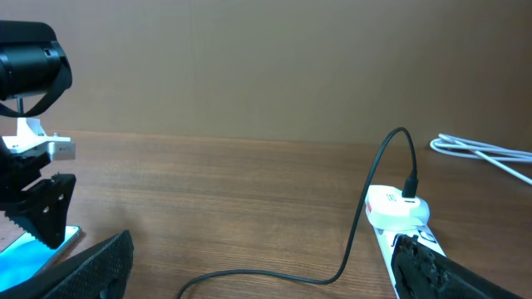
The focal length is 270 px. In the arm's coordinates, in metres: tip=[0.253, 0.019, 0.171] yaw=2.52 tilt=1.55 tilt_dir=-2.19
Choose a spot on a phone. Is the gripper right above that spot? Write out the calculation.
Phone: at (27, 257)
Spot straight below the gripper: below the picture
Gap right in the picture ≈ -0.274 m
Gap up in the picture ≈ 0.153 m
Picture right, in the arm's axes = (cos(yaw), sin(yaw)) = (cos(2.52), sin(2.52)) = (-0.813, 0.582)
Picture up, in the arm's axes = (-sin(yaw), cos(yaw)) = (-0.582, -0.813)
Move = gap right * picture right + gap up * picture up = -0.274 * (-0.813, 0.582) + 0.153 * (-0.582, -0.813) = (0.134, -0.284) m
Target = tip + move = (0.253, 0.019) + (0.134, -0.284) = (0.387, -0.265) m
Distance to move = sqrt(0.134^2 + (-0.284)^2) = 0.314 m
Lined up (within 0.02 m)? 0.314 >= 0.02, so no
